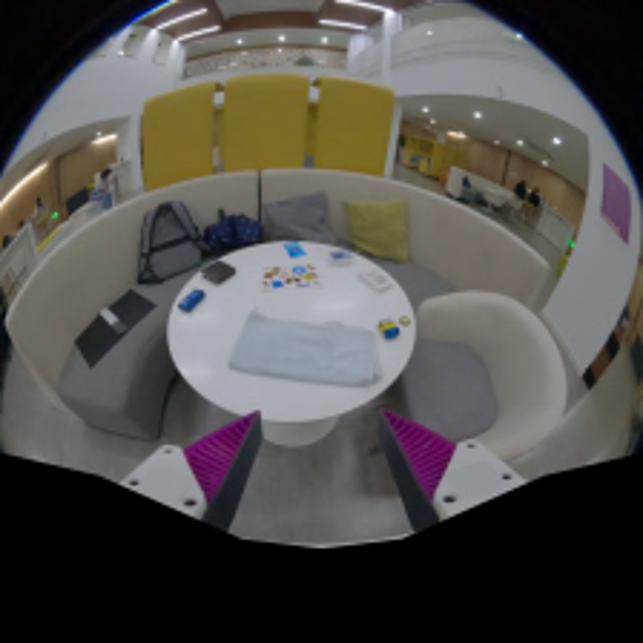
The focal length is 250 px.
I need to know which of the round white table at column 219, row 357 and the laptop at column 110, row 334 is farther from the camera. The laptop.
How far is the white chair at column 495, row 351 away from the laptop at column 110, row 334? 176.3cm.
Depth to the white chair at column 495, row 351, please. 88.3cm.
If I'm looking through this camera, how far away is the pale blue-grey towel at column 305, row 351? 65.1cm.
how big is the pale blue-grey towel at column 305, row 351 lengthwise 39.0cm.
